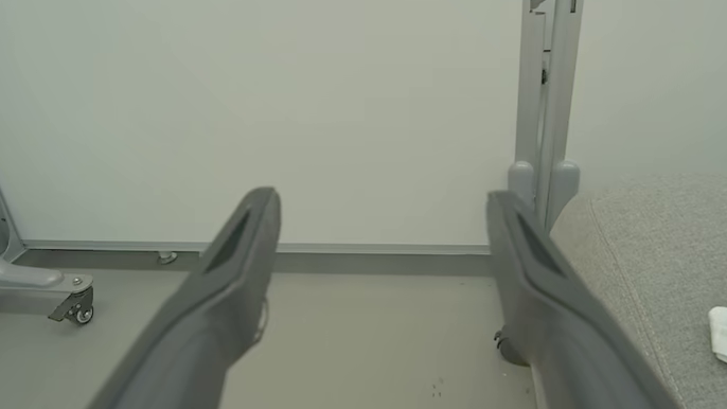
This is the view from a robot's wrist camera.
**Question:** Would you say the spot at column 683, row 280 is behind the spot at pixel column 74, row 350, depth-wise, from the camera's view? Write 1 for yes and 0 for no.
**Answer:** 0

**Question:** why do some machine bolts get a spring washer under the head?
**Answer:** It's meant to help keep the bolt from working loose under vibration.

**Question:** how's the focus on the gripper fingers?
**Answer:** a bit soft and blurry

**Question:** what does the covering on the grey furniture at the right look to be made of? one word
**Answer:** Fabric

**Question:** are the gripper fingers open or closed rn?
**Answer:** open, nothing between them

